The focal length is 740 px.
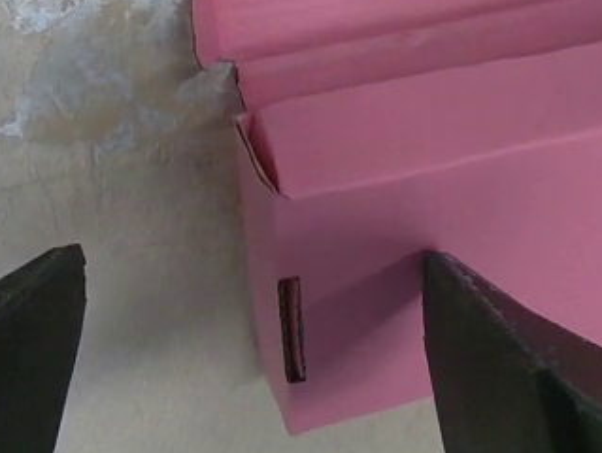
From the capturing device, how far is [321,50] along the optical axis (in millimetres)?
179

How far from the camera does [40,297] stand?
0.401 ft

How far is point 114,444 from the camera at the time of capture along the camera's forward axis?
7.86 inches

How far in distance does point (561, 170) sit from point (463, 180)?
0.022m

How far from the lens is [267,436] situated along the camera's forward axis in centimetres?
20.9

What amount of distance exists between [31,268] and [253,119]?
50mm

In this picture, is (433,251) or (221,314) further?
(221,314)

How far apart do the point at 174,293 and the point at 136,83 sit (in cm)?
5.4

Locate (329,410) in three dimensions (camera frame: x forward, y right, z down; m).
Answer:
(0.178, 0.007, 0.043)

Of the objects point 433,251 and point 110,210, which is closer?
point 433,251

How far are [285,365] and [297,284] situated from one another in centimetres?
2.4

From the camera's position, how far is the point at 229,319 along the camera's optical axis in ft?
0.645

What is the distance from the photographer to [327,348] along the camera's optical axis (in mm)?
163

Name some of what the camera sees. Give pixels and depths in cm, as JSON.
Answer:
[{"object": "box", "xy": [525, 197], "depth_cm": 14.9}]

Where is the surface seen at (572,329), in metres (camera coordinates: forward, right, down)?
(0.181, 0.065, 0.024)

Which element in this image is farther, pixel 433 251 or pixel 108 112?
pixel 108 112

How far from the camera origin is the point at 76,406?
0.194 meters

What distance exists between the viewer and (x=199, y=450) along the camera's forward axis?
0.675 ft
